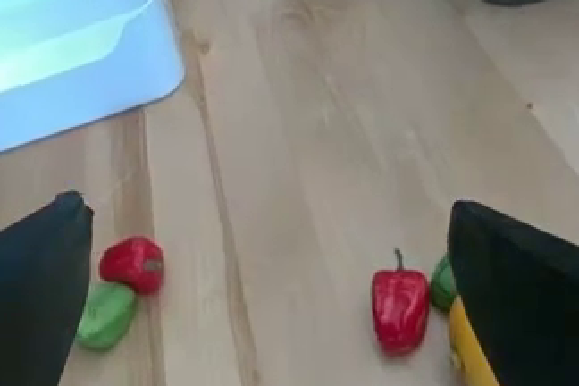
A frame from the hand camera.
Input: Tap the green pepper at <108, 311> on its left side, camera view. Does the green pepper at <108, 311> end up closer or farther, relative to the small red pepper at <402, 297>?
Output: closer
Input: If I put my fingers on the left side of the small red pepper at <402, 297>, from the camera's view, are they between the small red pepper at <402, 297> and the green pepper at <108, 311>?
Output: yes
